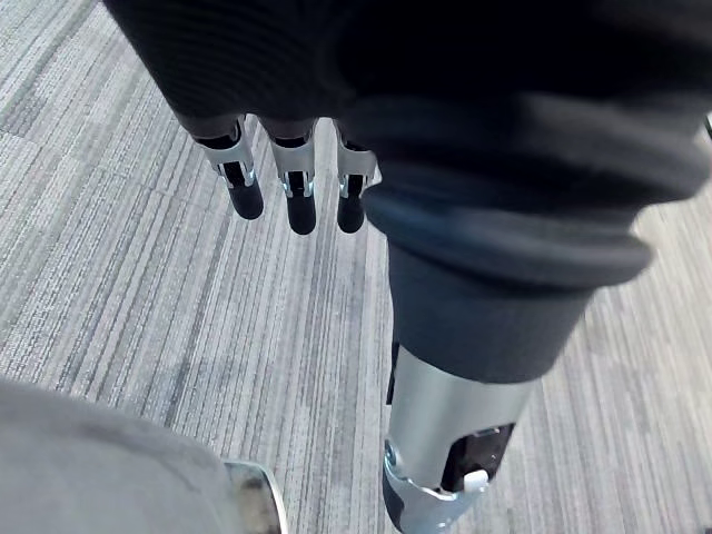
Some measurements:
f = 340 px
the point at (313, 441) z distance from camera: 408 mm.
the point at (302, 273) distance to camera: 484 mm.
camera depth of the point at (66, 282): 339 mm.
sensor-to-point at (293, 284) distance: 470 mm.
